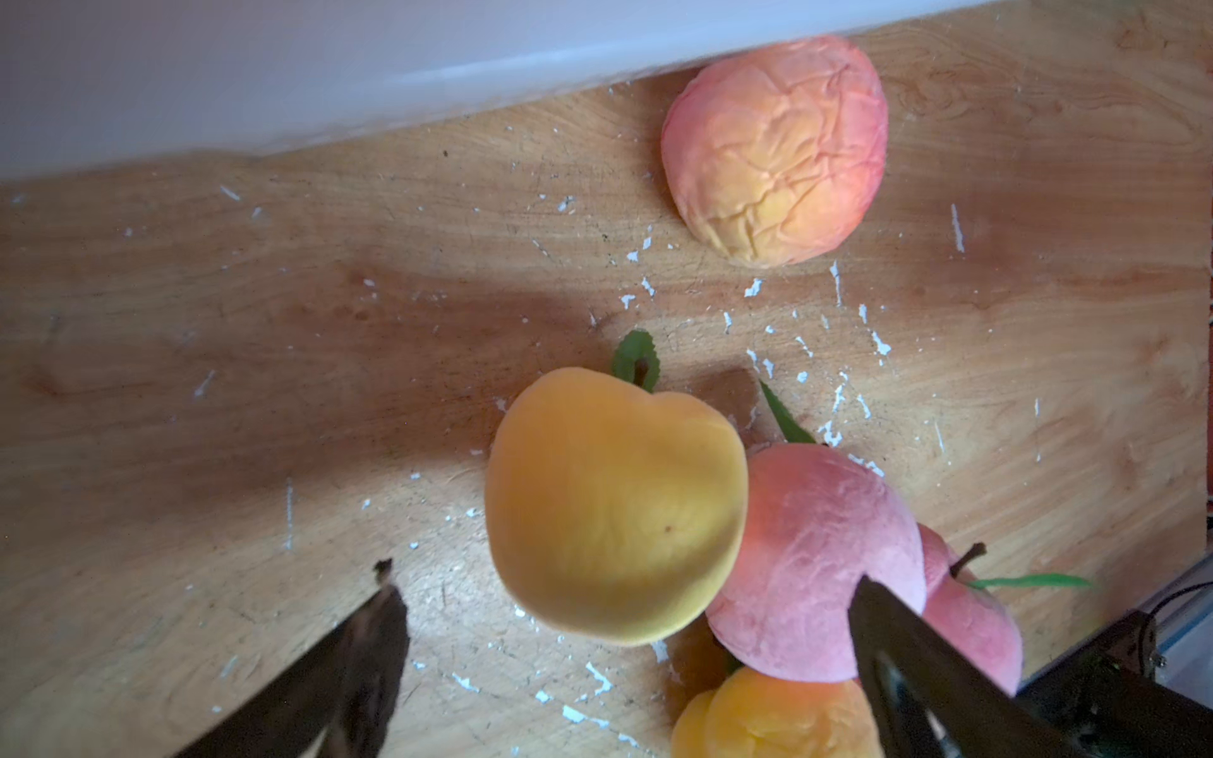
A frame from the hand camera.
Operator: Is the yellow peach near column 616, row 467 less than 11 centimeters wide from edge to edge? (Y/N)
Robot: Y
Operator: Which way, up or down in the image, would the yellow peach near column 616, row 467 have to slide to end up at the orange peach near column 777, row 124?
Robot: up
